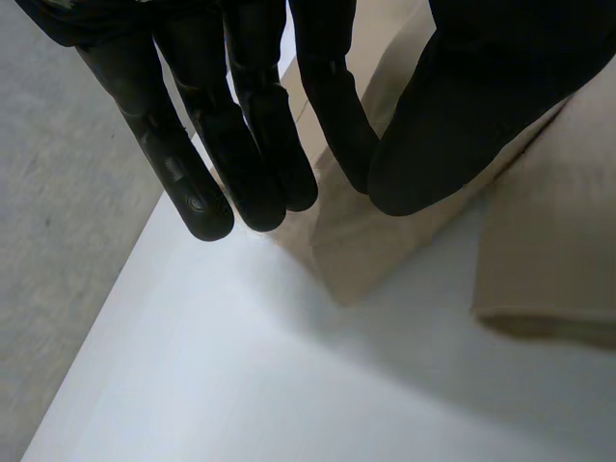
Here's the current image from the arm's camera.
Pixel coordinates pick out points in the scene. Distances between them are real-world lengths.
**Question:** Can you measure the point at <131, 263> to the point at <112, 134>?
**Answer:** About 16.9 cm.

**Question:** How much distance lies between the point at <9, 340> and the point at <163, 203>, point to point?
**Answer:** Around 23.3 cm.

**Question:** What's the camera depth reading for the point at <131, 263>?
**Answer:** It's 47.5 cm away.

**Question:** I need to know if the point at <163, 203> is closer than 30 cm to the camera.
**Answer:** no

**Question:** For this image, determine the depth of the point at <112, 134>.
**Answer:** Somewhere near 48.6 cm.

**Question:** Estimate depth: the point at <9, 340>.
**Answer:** About 42.9 cm.

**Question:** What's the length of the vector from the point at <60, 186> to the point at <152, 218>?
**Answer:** My estimate is 11.1 cm.

